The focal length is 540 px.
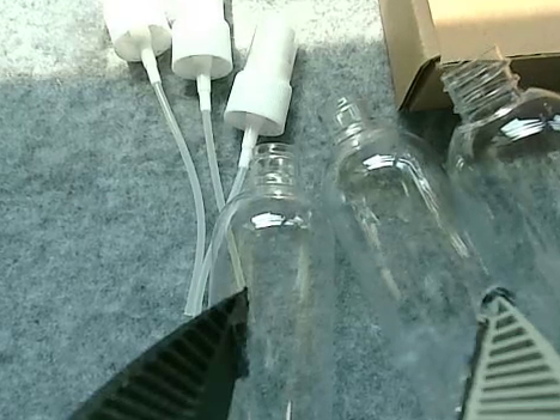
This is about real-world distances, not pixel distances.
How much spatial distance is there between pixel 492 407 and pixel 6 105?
208 millimetres

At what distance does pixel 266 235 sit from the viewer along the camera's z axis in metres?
0.197

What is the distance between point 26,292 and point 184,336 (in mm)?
118

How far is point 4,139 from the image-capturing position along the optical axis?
21.6 cm

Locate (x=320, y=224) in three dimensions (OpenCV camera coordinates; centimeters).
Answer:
(1.5, 0.5, 20.1)

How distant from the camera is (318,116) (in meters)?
0.215

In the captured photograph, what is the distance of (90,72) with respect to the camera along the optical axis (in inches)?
8.67

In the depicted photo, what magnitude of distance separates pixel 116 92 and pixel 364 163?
10.4cm

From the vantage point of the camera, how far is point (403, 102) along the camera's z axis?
0.683ft

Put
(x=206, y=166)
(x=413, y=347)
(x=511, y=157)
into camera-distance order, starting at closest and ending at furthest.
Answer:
(x=511, y=157) → (x=413, y=347) → (x=206, y=166)

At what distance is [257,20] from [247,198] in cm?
7.5

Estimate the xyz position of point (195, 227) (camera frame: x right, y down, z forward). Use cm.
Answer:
(-3.3, 0.7, 20.7)

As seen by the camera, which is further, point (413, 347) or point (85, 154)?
point (85, 154)

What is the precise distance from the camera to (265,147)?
0.689 ft

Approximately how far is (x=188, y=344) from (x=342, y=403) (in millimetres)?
101

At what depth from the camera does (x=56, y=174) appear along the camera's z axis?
0.697 feet

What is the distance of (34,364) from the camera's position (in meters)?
0.199

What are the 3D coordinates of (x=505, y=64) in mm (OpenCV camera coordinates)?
(67, -44, 166)

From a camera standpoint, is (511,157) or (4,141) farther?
(4,141)

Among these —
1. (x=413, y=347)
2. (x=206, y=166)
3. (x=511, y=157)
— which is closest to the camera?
(x=511, y=157)

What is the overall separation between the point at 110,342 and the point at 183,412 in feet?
0.379

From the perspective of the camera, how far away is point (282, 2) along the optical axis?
22.4 cm

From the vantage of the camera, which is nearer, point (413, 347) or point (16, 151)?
point (413, 347)
